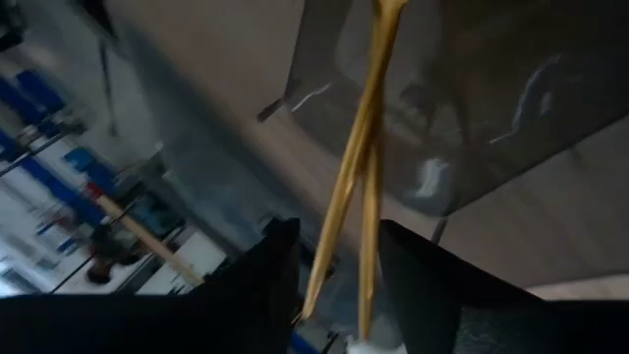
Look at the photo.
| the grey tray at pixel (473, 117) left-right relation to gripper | right |
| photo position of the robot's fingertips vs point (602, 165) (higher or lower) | lower |
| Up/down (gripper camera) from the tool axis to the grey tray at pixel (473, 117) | up |
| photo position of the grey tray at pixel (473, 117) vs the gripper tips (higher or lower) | higher |
